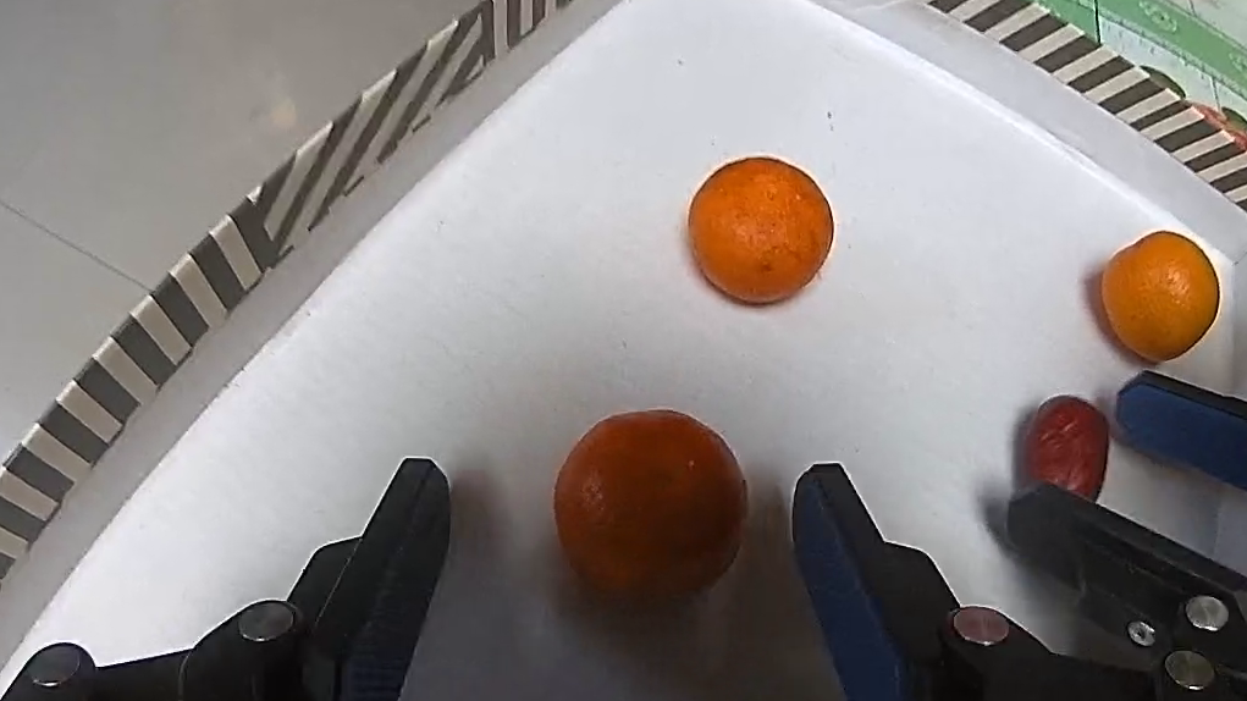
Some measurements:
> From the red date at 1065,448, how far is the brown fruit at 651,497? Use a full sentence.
The segment joining the red date at 1065,448 and the brown fruit at 651,497 has a length of 9.1 cm.
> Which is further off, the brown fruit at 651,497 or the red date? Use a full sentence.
In terms of distance to the camera, between the brown fruit at 651,497 and the red date the larger belongs to the red date.
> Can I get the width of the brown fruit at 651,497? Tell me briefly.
The width of the brown fruit at 651,497 is 3.1 cm.
